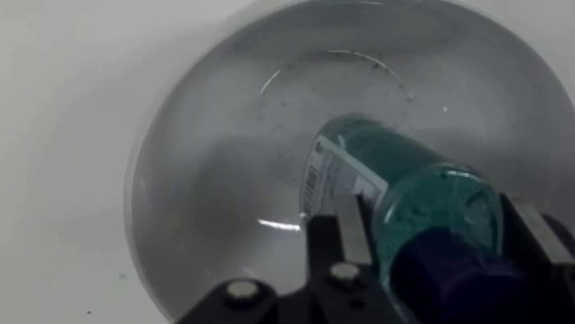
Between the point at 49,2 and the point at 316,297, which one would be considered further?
the point at 49,2

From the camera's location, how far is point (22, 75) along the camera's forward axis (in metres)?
0.28

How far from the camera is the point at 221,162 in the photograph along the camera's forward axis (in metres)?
0.28

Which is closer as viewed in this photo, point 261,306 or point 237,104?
point 261,306

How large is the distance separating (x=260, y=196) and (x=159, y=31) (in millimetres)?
82

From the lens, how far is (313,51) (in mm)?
269

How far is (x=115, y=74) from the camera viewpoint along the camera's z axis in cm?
27.8

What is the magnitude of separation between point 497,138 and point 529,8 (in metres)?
0.06

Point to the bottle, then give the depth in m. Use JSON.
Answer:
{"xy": [433, 212], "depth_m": 0.162}

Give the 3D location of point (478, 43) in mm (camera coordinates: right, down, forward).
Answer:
(66, -41, 234)

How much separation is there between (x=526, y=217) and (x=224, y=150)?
5.89 inches

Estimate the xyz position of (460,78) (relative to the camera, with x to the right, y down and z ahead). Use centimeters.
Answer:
(6.8, -3.3, 26.5)

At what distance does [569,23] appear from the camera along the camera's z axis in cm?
28.3

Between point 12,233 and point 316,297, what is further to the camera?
point 12,233

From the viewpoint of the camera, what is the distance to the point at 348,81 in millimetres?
279

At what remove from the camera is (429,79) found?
274 mm

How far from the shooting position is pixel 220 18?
0.889ft

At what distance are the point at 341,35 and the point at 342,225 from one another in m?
0.12
